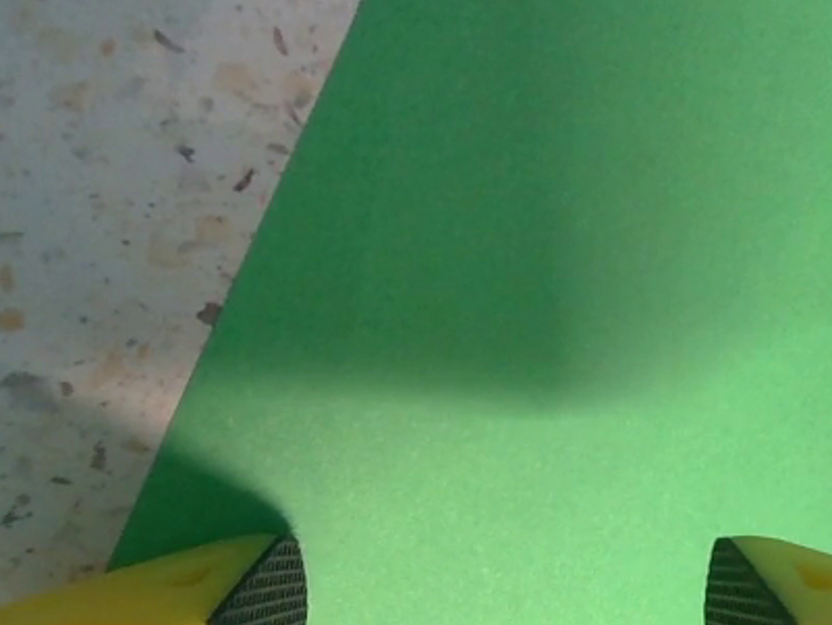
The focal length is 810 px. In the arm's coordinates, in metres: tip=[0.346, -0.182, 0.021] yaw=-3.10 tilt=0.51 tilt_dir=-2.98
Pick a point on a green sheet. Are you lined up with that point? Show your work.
Green sheet: pixel (658, 194)
Going straight down, the gripper lands at: (457, 516)
Offset right in the picture ≈ 0.028 m
Offset up in the picture ≈ 0.039 m
Picture right, in the arm's axes = (cos(yaw), sin(yaw)) = (cos(-3.10), sin(-3.10)) = (-0.999, -0.042)
Picture up, in the arm's axes = (-sin(yaw), cos(yaw)) = (0.042, -0.999)
Move = offset right · picture right + offset up · picture up = 0.028 · (-0.999, -0.042) + 0.039 · (0.042, -0.999) = (-0.026, -0.040) m
Goal = tip + move = (0.346, -0.182) + (-0.026, -0.040) = (0.320, -0.222) m
Length of the move = √((-0.026)² + (-0.040)²) = 0.048 m
Lined up (within 0.02 m)? 0.048 ≥ 0.02, so no
